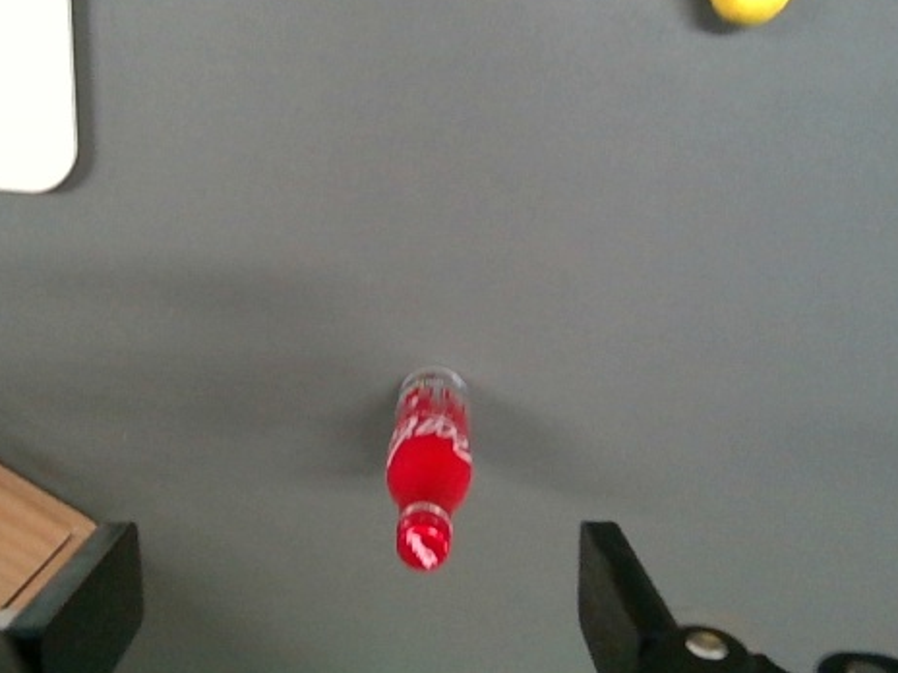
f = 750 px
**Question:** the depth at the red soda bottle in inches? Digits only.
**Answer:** 16.7

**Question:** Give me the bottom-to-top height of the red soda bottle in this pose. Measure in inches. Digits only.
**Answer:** 7.0

